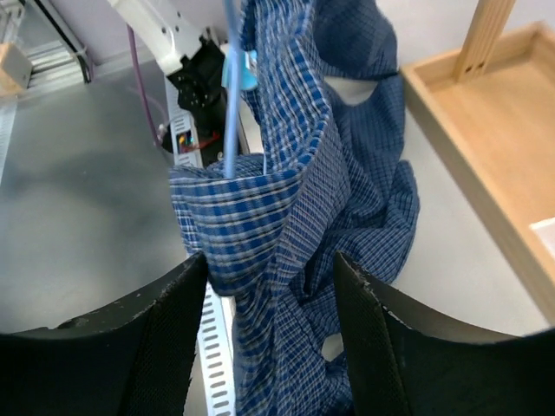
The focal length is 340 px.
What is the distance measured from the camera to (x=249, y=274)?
13.8 cm

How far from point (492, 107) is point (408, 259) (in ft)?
0.967

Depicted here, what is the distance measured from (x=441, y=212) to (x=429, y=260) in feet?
0.243

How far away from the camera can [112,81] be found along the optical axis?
72.9cm

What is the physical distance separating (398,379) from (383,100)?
529 millimetres

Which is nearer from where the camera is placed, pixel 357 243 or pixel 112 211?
pixel 357 243

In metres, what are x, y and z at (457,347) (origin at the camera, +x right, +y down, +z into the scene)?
(0.026, 0.020, 0.048)

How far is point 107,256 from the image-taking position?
0.519 metres

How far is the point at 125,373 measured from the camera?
0.213 ft

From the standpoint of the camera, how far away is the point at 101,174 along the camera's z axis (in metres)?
0.604

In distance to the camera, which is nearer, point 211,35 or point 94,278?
point 94,278

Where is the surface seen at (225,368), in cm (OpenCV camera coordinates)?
(-6.4, 19.3, 41.2)

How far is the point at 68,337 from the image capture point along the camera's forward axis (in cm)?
5.5

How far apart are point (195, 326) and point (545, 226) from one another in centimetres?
47.1

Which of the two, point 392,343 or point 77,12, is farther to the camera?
point 77,12

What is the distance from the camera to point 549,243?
40.9 centimetres

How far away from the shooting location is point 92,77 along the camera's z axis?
745 millimetres

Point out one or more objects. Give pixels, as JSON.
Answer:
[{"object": "hanger wire", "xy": [230, 104]}]
